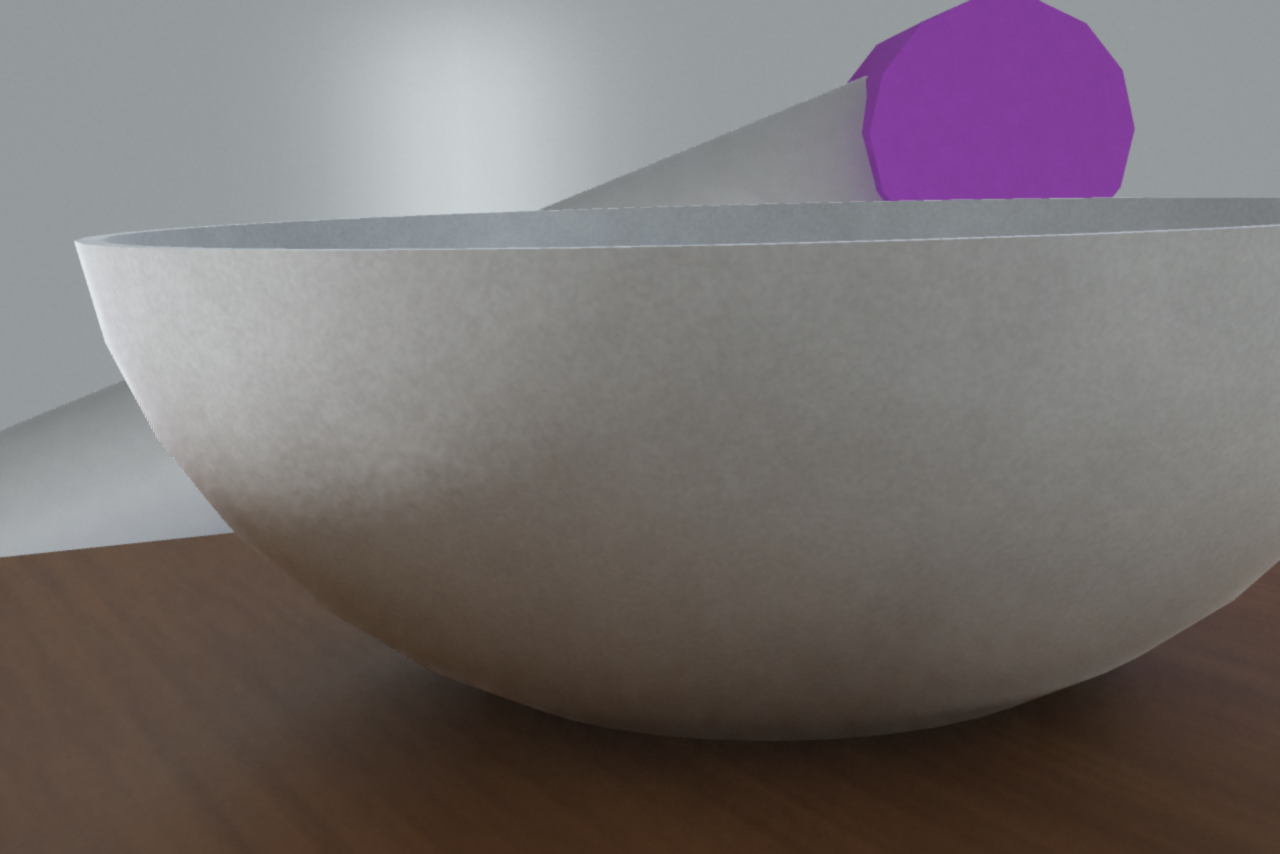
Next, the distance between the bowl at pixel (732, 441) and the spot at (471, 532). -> 1.2 in
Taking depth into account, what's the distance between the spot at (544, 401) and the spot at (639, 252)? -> 0.7 in
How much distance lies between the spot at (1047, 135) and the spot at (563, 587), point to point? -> 22.9 in
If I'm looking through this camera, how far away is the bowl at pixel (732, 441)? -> 7.1 in
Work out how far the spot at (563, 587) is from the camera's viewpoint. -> 7.7 in
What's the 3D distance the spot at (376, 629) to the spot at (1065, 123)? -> 22.3 in
